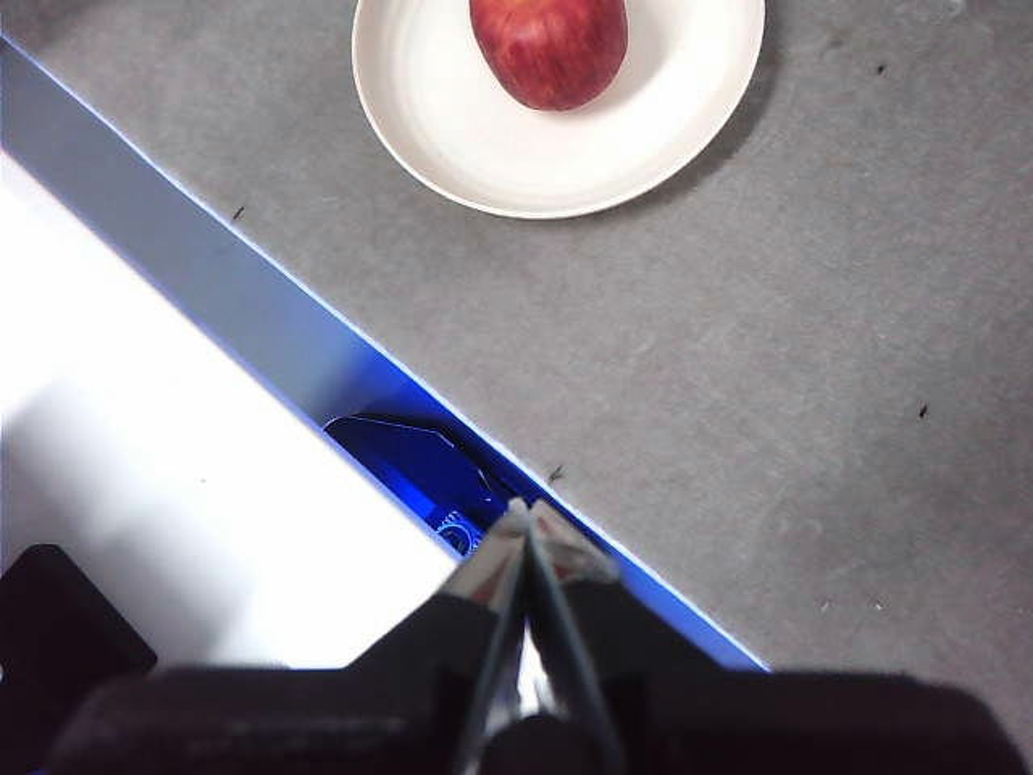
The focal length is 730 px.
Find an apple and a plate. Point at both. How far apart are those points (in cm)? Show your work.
Apple: pixel (554, 52), depth ~ 31.6 cm
Plate: pixel (493, 154), depth ~ 36.7 cm
Difference in the image plane ~ 4.0 cm
Depth difference = 36.7 - 31.6 = 5.1 cm
Total distance = sqrt(difference in the image plane**2 + depth difference**2) = sqrt(4.0**2 + 5.1**2) = 6.5 cm
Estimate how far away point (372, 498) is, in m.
0.357
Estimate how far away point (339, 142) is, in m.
0.386
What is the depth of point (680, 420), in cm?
33.3
